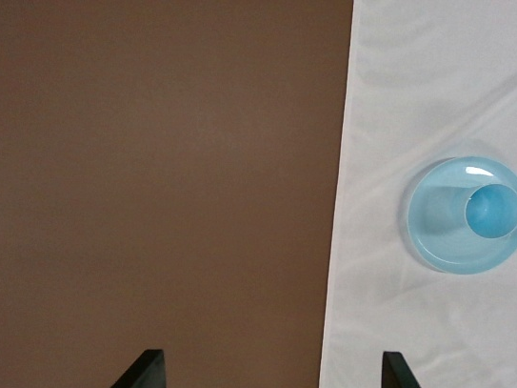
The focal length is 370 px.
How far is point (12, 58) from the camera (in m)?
0.593
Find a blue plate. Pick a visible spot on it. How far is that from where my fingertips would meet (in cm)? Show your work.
Where the fingertips would meet: at (273, 372), depth ≈ 16.4 cm
Blue plate: at (455, 250), depth ≈ 58.5 cm
Ahead = object depth − fingertip depth = 58.5 − 16.4 = 42.1 cm
Right of the fingertips ≈ 26.4 cm
Down from the fingertips ≈ -3.5 cm
Distance = √(ahead² + right² + down²) = √(42.1² + 26.4² + (-3.5)²) = 49.8 cm
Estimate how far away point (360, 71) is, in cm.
55.6
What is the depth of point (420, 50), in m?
0.544
